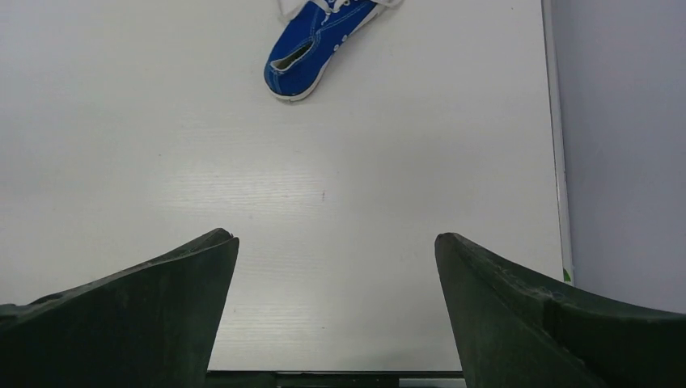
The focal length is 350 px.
Straight-line distance, the surface at (668,108) to the surface at (641,111): 1 inch.
Measured from the camera, the surface at (129,32) is 18 inches away.
The estimated depth of the surface at (535,158) from the camera is 18 inches.
